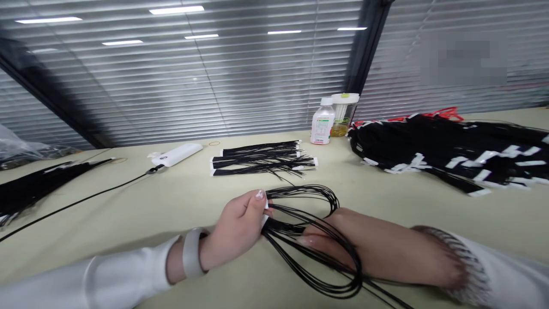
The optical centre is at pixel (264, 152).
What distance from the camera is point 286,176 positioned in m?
0.330

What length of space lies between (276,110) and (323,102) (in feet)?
0.886

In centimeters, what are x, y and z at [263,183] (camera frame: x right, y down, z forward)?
(-0.2, 9.1, 31.5)

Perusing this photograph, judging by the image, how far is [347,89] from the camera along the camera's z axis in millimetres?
546

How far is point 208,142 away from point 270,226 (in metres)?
0.504

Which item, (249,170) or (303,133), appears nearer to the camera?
(249,170)

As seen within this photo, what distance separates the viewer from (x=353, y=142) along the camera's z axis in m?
0.447

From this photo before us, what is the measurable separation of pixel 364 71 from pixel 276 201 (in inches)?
24.40

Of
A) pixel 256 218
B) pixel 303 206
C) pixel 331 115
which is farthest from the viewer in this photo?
pixel 331 115

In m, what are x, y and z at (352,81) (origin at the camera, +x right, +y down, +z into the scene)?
(0.319, -0.348, 0.509)

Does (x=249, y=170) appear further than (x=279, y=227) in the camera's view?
Yes

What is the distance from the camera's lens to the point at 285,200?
26.7 centimetres

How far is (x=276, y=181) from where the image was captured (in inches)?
12.43

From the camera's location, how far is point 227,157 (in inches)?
17.21

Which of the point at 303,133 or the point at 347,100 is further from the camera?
the point at 303,133

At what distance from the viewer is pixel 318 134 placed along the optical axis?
1.478 ft

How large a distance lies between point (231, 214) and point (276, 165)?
0.220m

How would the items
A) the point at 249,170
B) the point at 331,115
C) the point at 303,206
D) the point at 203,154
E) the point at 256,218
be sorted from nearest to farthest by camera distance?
1. the point at 256,218
2. the point at 303,206
3. the point at 249,170
4. the point at 331,115
5. the point at 203,154

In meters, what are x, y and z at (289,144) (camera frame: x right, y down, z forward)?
(0.086, -0.041, 0.489)

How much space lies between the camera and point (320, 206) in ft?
0.800

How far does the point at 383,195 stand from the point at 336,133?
1.120 ft

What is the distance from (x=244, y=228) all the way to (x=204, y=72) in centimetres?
59.7

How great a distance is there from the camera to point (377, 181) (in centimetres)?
29.0
